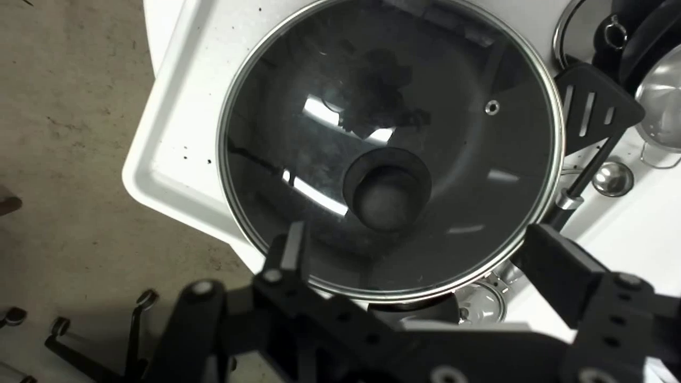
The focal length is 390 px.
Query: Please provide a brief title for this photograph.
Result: Robot Gripper at a Large Glass Lid
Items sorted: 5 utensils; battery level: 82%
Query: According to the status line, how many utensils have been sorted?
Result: 5 utensils
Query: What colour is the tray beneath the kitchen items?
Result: The tray is white.
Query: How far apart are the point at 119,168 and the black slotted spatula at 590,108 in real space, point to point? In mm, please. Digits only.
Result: 1311
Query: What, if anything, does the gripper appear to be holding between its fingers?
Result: A large round glass lid
